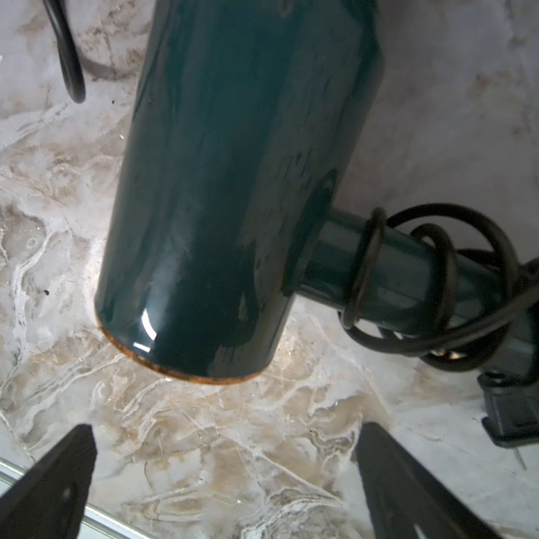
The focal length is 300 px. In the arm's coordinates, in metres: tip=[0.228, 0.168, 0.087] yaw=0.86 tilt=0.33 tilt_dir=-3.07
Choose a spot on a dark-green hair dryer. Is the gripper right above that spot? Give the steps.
Dark-green hair dryer: at (236, 187)
Where the gripper would land: (260, 334)
Error right in the image: about 0.000 m
Error up in the image: about 0.072 m
Image right, in the arm's axes = (cos(yaw), sin(yaw)) = (cos(0.86), sin(0.86)) = (0.652, 0.758)
Image up, in the arm's axes = (-sin(yaw), cos(yaw)) = (-0.758, 0.652)
Move = error right * image right + error up * image up = 0.000 * (0.652, 0.758) + 0.072 * (-0.758, 0.652) = (-0.055, 0.047) m
New position = tip + move = (0.228, 0.168) + (-0.055, 0.047) = (0.173, 0.215) m
Length of the move = sqrt((-0.055)^2 + 0.047^2) = 0.072 m
Lined up (within 0.02 m)? 0.072 >= 0.02, so no
